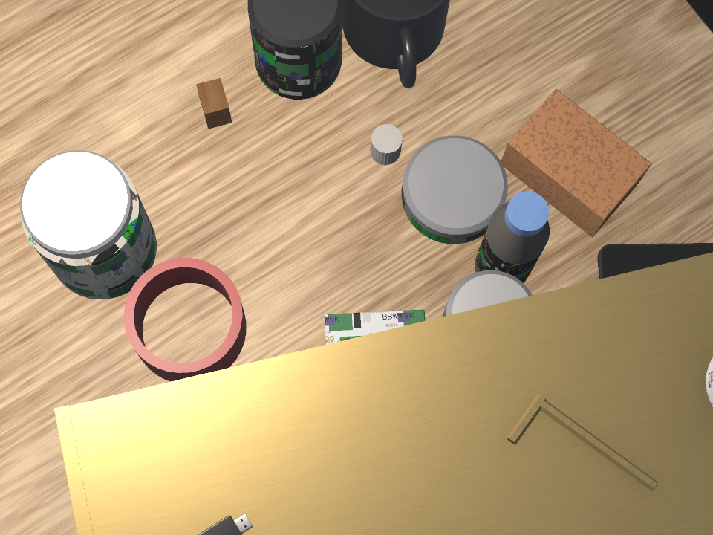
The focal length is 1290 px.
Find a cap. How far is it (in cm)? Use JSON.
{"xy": [386, 144], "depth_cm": 105.2}
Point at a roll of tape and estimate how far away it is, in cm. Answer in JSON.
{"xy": [165, 281], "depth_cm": 102.4}
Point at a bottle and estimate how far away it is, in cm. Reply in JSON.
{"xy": [515, 236], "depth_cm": 93.2}
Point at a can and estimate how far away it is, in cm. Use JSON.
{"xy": [296, 44], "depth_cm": 98.8}
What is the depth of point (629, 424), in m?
0.692
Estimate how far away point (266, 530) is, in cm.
67.4
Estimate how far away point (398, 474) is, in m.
0.683
